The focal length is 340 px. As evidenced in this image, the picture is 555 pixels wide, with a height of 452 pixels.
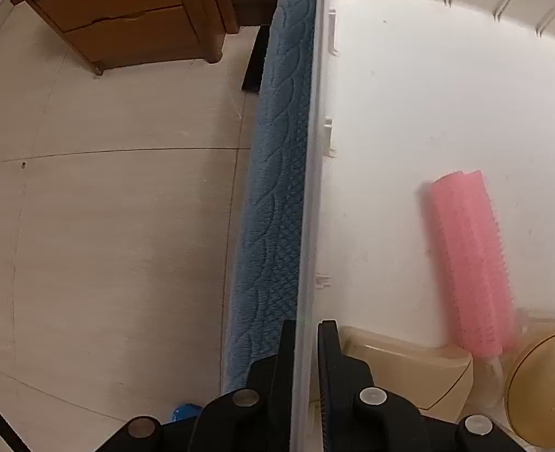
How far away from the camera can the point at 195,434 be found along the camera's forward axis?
63mm

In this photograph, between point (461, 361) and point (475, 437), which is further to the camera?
point (461, 361)

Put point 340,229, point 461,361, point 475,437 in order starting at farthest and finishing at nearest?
1. point 340,229
2. point 461,361
3. point 475,437

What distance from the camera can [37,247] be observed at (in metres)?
0.885

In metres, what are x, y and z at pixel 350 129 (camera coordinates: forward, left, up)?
(0.156, -0.034, 0.047)

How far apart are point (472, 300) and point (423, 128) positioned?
8.7 centimetres

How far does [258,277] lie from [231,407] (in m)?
0.084

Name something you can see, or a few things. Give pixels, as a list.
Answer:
- tray wall [310,184]

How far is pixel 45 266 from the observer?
2.860 feet

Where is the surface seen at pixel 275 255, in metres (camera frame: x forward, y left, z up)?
(0.154, 0.001, -0.013)

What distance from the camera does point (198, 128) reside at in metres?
0.900

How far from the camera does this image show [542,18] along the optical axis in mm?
147

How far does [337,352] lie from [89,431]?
107.5 centimetres

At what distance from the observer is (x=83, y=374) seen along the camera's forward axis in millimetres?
802

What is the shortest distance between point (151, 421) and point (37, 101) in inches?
54.94

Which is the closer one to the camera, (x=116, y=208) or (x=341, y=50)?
(x=341, y=50)

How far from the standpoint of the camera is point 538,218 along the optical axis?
0.461 ft

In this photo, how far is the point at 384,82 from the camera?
158 mm
